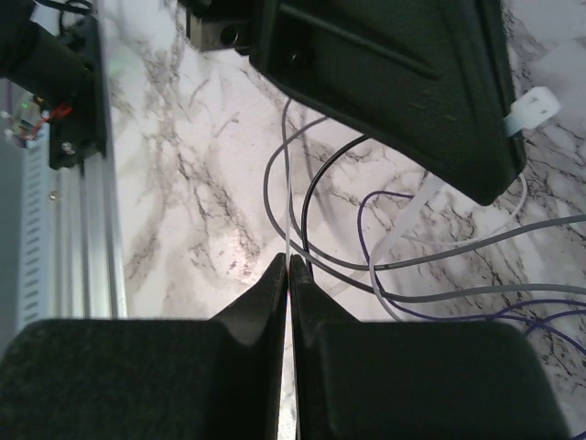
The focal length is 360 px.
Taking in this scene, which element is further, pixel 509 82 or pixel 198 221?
pixel 198 221

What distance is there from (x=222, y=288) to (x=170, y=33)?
27.9 centimetres

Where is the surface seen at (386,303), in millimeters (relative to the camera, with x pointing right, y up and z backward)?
(55, -49, -216)

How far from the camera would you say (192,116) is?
0.321 m

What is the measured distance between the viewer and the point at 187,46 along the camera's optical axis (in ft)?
1.161

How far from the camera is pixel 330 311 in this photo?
0.288ft

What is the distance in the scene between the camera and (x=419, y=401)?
1.14 inches

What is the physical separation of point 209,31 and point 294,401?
0.102m

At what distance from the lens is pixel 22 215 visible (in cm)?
37.0

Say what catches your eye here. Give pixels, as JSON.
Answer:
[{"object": "pale strand", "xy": [288, 183]}, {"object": "white zip tie", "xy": [531, 109]}]

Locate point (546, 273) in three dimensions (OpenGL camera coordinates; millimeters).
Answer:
(136, -28, -192)

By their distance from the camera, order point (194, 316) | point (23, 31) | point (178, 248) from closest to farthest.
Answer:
1. point (194, 316)
2. point (178, 248)
3. point (23, 31)

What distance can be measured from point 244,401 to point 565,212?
21.9 cm

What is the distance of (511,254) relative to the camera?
201mm

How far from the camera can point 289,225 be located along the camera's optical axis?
0.254m

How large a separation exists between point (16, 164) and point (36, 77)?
0.114 metres

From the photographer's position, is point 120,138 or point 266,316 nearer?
point 266,316

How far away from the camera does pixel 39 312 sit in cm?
31.8
